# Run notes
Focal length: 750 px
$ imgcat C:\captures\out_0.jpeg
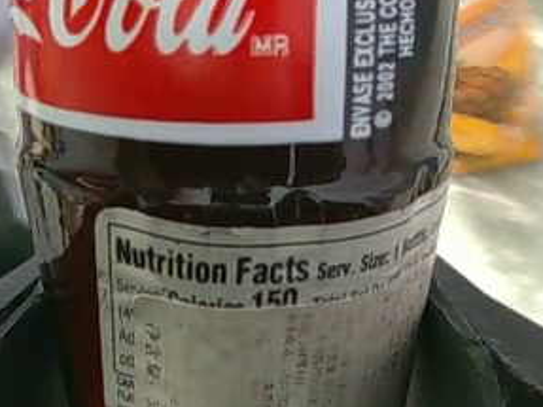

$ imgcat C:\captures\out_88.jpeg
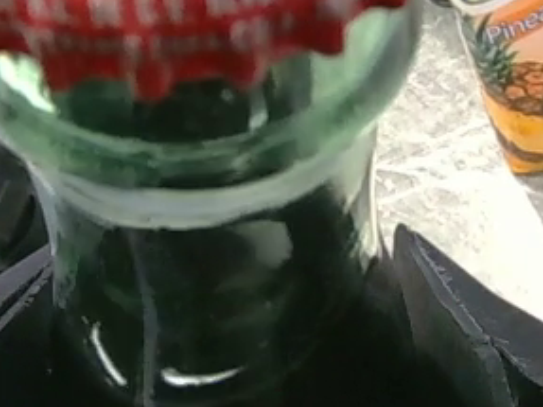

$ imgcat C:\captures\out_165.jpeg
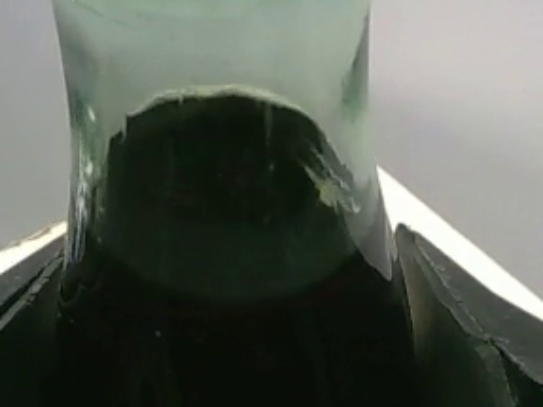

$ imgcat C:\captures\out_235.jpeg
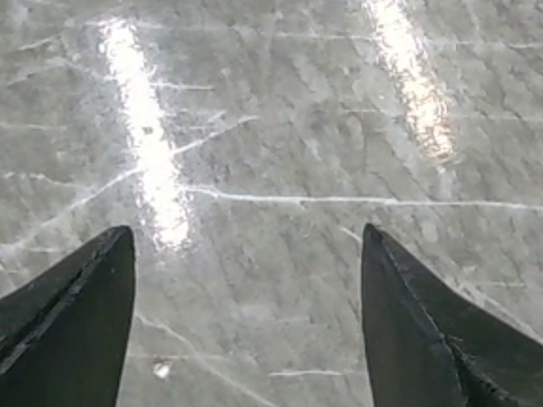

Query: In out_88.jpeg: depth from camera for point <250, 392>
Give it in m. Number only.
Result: 0.097
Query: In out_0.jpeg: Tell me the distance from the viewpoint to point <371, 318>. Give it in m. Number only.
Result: 0.094
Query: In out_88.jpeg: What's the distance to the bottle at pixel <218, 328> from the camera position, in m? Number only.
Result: 0.090
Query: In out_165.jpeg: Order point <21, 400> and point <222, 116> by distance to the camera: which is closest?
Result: point <222, 116>
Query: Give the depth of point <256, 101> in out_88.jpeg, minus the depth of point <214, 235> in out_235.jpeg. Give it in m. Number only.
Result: -0.281
